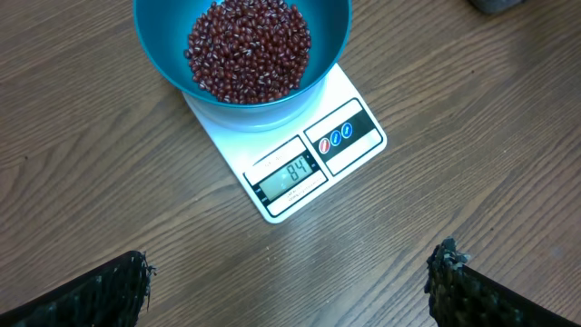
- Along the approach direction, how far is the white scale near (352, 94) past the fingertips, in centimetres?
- 24 cm
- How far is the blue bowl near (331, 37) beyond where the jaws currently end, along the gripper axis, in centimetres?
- 21 cm
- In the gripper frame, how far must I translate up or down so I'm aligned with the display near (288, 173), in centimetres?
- 6 cm down
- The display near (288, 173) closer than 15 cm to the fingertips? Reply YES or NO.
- NO
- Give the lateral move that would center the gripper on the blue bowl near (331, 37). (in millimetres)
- 35 mm right
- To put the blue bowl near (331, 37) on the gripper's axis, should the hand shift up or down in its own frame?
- up
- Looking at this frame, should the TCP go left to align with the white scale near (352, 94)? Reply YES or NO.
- NO
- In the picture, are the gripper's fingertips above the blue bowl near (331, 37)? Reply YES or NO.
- NO
